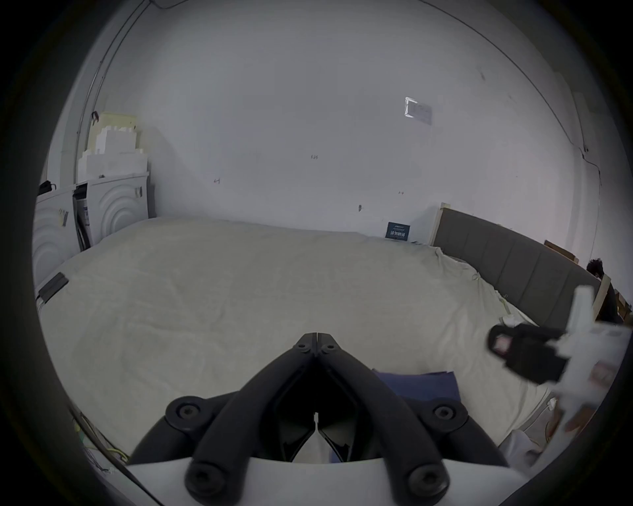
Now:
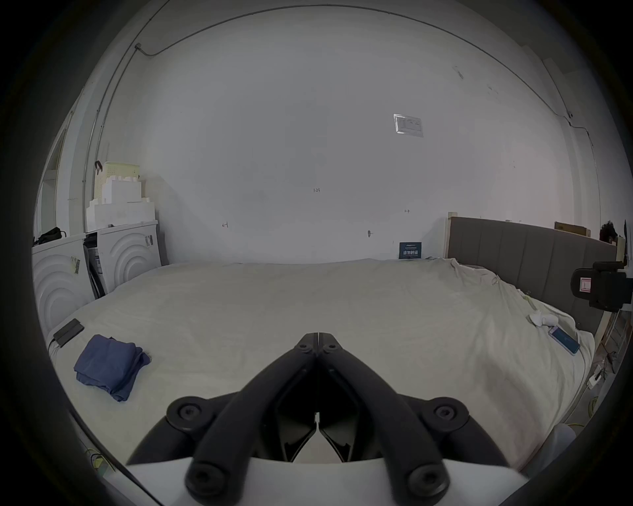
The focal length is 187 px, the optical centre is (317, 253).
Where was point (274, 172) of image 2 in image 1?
[274, 133]
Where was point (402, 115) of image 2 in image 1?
[414, 100]
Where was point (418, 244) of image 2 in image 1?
[407, 227]
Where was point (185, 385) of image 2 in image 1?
[166, 338]
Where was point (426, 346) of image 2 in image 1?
[399, 323]
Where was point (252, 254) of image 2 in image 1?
[241, 213]
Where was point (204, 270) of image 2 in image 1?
[192, 225]
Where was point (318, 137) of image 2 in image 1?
[324, 105]
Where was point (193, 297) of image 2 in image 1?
[178, 250]
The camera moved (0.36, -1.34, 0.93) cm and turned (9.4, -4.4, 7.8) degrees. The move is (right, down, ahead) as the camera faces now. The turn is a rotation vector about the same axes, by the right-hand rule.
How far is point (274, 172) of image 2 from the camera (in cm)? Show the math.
Match in image 1: (274, 133)
Lens distortion: too large to triangulate
Estimated depth ~ 111.6 cm
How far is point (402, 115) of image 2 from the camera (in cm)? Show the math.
Match in image 1: (414, 100)
Lens distortion: too large to triangulate
Estimated depth ~ 100.2 cm
